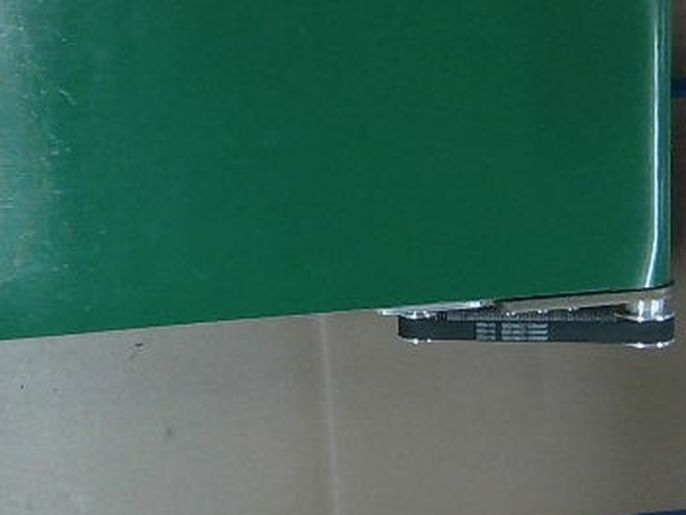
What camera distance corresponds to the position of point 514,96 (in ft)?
1.27

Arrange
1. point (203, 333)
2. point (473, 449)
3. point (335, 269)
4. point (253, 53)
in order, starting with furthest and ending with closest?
1. point (473, 449)
2. point (203, 333)
3. point (335, 269)
4. point (253, 53)

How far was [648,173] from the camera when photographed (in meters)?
0.40

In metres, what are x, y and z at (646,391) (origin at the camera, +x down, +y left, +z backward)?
(0.073, -0.164, -0.507)

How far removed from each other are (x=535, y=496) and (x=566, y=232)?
0.18 meters

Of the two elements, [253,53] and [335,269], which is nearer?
[253,53]

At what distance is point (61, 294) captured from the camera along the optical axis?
1.281 feet

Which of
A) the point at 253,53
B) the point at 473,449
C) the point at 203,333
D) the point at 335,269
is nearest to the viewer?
the point at 253,53

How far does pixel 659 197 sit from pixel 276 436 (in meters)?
0.23

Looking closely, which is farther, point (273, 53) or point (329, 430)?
point (329, 430)

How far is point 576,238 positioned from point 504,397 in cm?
12.7

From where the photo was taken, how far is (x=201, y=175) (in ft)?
1.26

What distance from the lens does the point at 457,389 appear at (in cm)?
49.6

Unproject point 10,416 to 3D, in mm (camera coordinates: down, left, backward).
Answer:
(86, 179, -476)

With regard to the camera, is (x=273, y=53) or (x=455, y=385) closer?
(x=273, y=53)

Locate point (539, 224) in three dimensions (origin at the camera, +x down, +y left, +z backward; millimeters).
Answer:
(-15, -86, -403)

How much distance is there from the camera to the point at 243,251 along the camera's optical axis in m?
0.39

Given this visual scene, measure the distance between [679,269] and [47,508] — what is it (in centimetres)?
36.5

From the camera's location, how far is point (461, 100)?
1.269ft

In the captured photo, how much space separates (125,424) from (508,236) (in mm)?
229

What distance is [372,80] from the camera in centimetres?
38.1

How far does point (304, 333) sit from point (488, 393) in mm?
106

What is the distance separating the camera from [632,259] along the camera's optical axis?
41.1 cm
